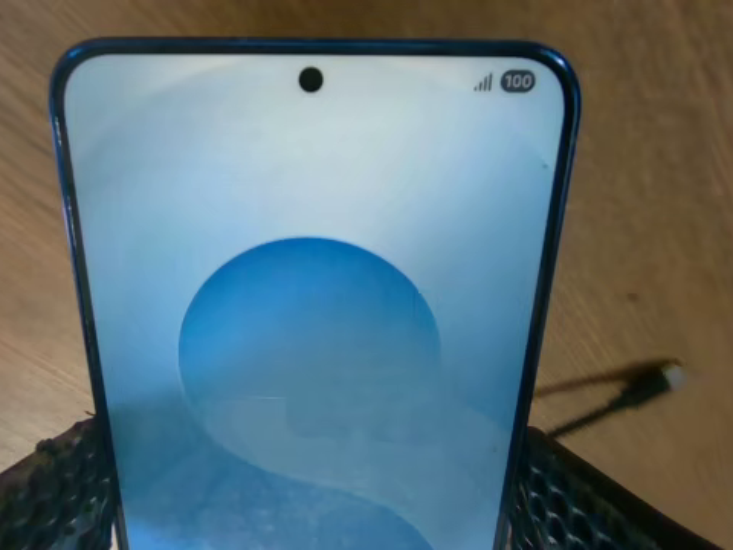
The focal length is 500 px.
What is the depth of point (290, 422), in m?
0.083
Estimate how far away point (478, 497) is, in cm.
8.8
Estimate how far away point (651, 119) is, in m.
0.149
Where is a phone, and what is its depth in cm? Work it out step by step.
Position in the image: (315, 182)
Opposite edges: (78, 294), (548, 294)
Size in pixels = 548 - 78 = 470 px
Physical size ~ 7.4 cm
Distance = focal length * physical size / size in pixels = 500 * 7.4 / 470 = 7.9 cm
